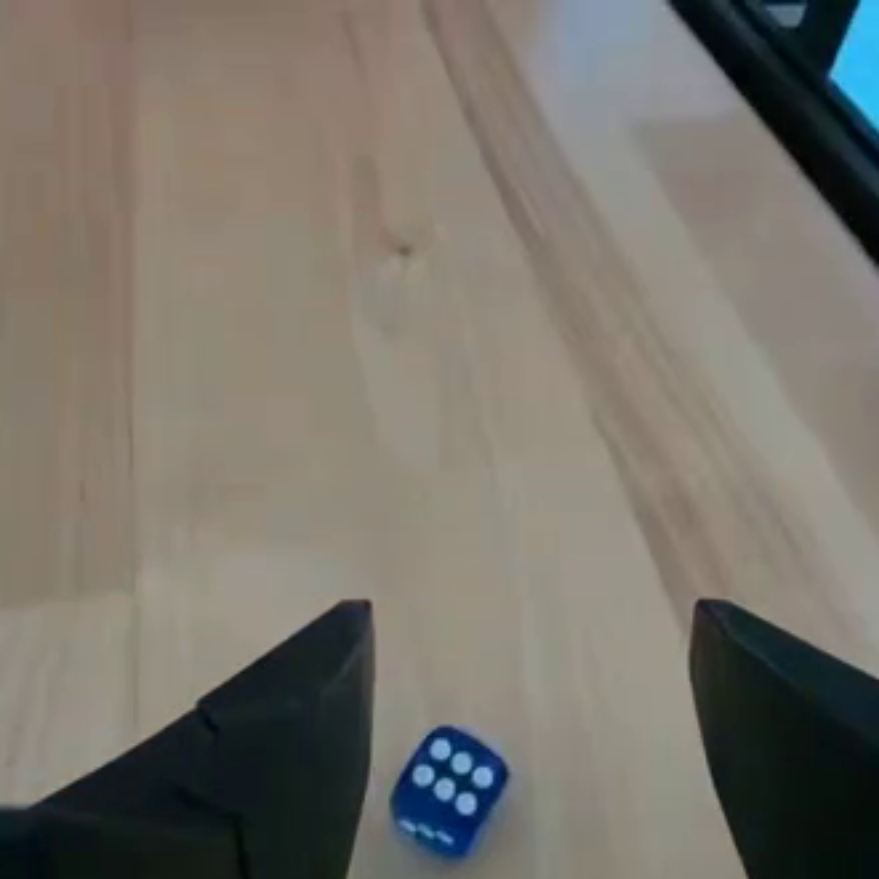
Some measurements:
Relative to the camera, the small blue die sits at a depth of 0.127 m.
The arm's lateral step to align the jaws with the small blue die is 0.009 m to the left.
In the gripper frame, the vertical correction needed to align with the small blue die is 0.029 m down.
